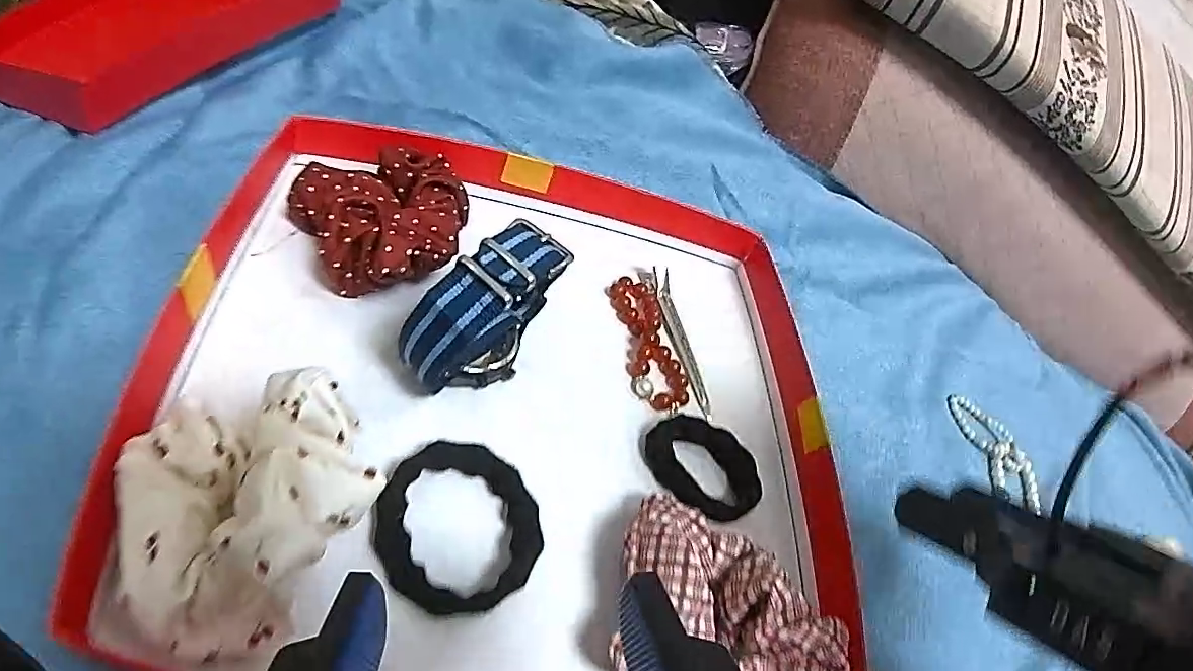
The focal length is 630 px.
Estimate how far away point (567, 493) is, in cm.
22.1
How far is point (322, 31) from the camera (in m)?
0.381
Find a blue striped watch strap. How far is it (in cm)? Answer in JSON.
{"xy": [481, 317], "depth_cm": 18.4}
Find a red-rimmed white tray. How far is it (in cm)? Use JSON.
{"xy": [766, 280], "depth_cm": 31.0}
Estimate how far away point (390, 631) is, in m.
0.178
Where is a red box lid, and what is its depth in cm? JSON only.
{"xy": [146, 33], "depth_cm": 33.8}
